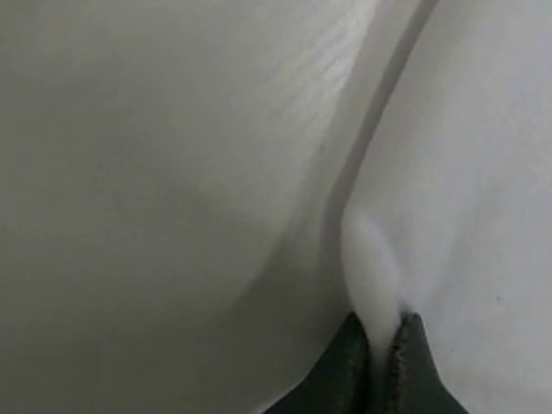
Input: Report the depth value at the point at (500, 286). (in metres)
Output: Around 0.160 metres.
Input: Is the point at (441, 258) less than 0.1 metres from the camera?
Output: No.
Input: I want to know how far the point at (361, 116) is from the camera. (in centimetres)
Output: Roughly 13.2 centimetres from the viewpoint.
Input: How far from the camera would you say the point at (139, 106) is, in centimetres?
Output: Looks like 11.5 centimetres.
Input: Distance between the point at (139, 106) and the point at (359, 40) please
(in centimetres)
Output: It comes to 3.8 centimetres.
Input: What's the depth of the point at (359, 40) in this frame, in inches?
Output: Its depth is about 5.0 inches.
